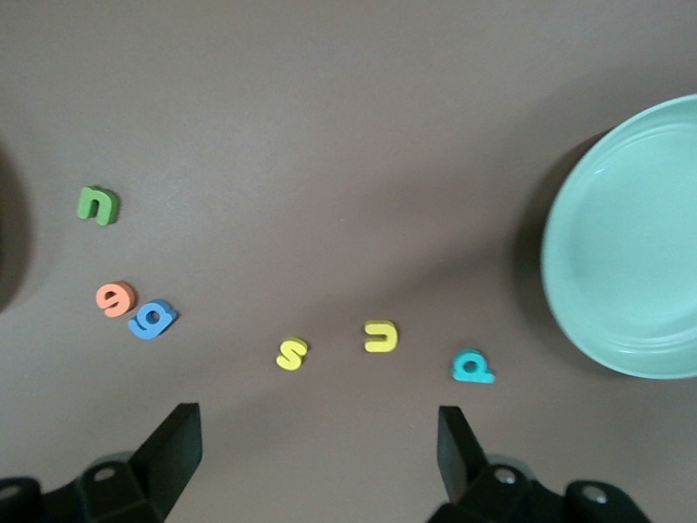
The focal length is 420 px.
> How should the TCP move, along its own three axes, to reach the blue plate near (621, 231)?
21.0 cm to the right, 6.6 cm up, 14.9 cm forward
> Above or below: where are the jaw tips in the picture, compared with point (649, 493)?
above
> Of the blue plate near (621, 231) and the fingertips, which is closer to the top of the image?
the blue plate near (621, 231)
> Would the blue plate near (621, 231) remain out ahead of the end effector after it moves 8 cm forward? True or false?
true
